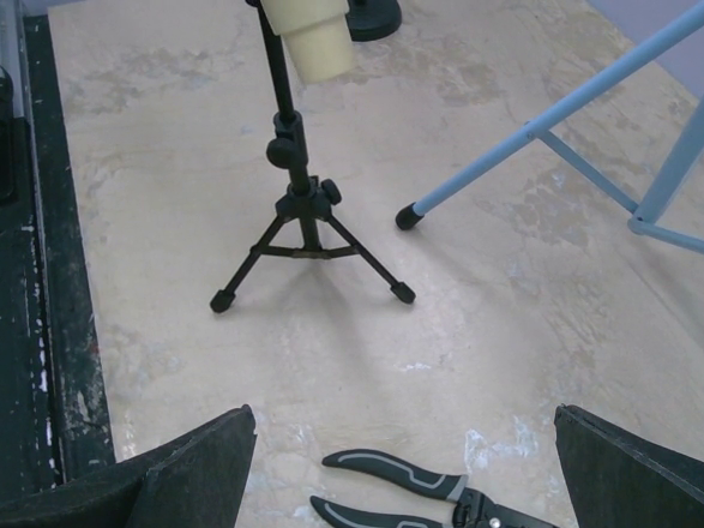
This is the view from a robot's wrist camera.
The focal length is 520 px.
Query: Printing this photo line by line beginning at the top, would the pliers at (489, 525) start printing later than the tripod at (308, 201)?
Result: yes
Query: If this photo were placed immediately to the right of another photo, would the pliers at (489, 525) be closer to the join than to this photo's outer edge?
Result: no
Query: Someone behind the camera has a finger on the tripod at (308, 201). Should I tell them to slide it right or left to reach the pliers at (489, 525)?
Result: right
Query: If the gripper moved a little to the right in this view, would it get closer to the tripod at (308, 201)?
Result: no
